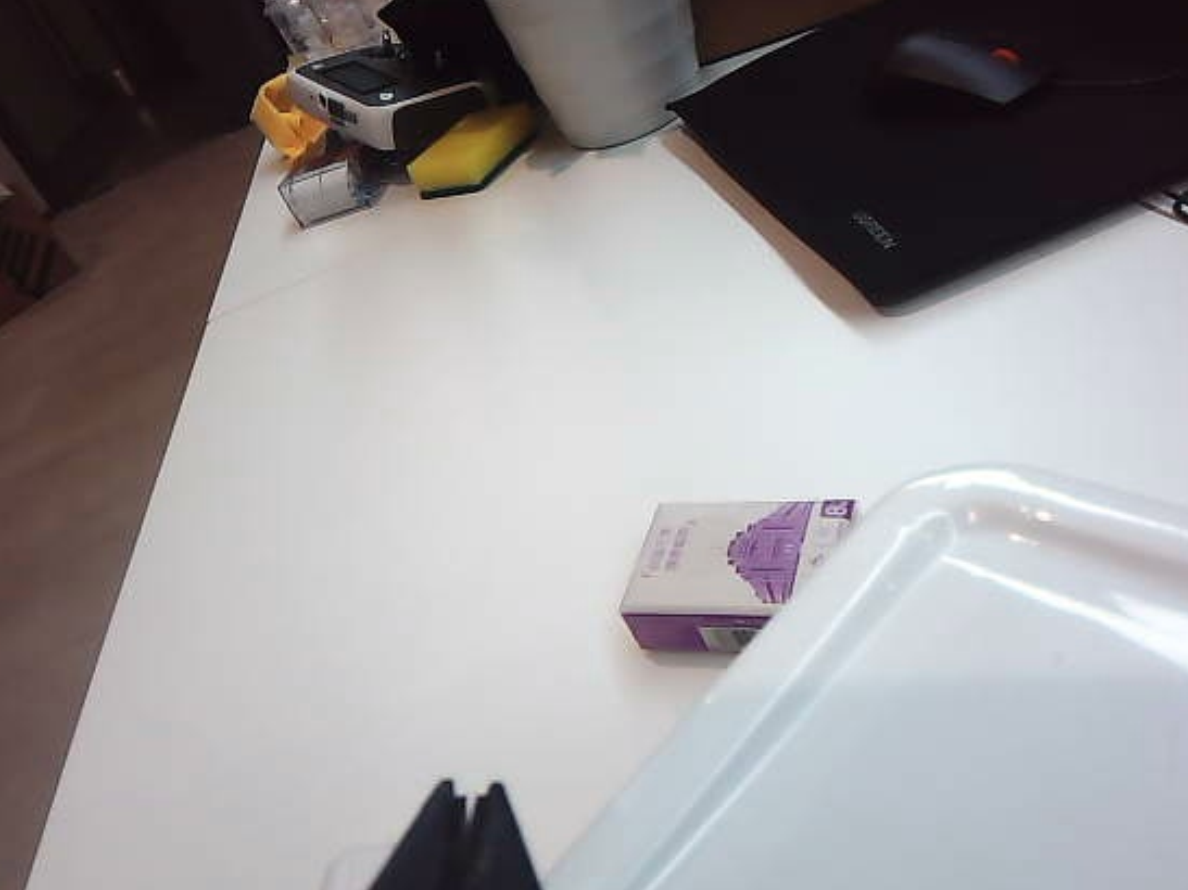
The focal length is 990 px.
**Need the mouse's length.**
8.5 centimetres

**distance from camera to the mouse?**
52.5 centimetres

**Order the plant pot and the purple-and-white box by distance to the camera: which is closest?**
the purple-and-white box

